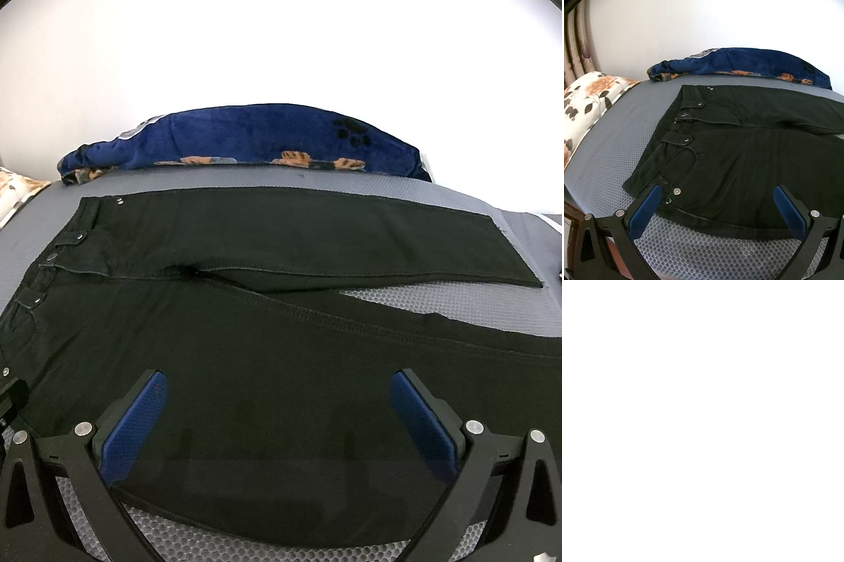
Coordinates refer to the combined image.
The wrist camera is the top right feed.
**Question:** Distance between point (766, 122) and the blue floral blanket at pixel (738, 64) please
In centimeters, please. Answer in a sentence.
**Answer:** They're about 30 centimetres apart.

**Question:** Quick one: depth of the blue floral blanket at pixel (738, 64)? In centimeters, please. Tell me briefly.
**Answer:** 42 centimetres from the camera.

**Question:** Could you work out the distance between point (803, 144) and point (801, 77)? In centimeters, please. Answer in a sentence.
**Answer:** That's roughly 37 centimetres.

**Question:** Give the depth of point (814, 196) relative to the camera. In centimeters, please. Tell me briefly.
**Answer:** Around 13 centimetres.

**Question:** Give an estimate of the distance between point (718, 46) and point (781, 42). In centimeters, please. Tell me briefly.
**Answer:** Estimated: 28 centimetres.

**Question:** Length of the straight line joining point (814, 196) and point (669, 57)? In centimeters, please. Tell me briefly.
**Answer:** Best guess: 73 centimetres.

**Question:** What's the depth of point (781, 42) in this frame? In centimeters, please. Tell me briefly.
**Answer:** Roughly 38 centimetres.

**Question:** Would point (718, 46) be more than 22 centimetres from the camera in this shot?
**Answer:** yes

